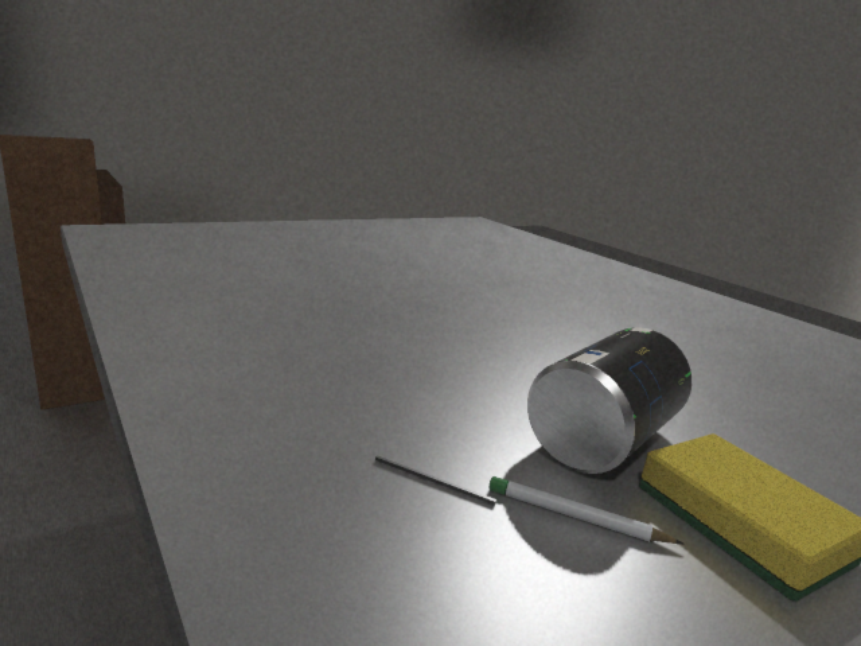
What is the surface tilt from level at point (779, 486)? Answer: 0 deg
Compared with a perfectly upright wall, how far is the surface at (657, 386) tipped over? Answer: 34 deg
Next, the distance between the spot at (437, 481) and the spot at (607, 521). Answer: 4 in
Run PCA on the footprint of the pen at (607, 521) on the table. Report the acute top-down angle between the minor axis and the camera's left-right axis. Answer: 70 deg
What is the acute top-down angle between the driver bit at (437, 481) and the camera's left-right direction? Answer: 26 deg
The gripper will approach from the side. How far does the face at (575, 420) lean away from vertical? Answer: 0 deg
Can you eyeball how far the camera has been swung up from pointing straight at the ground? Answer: 70 deg
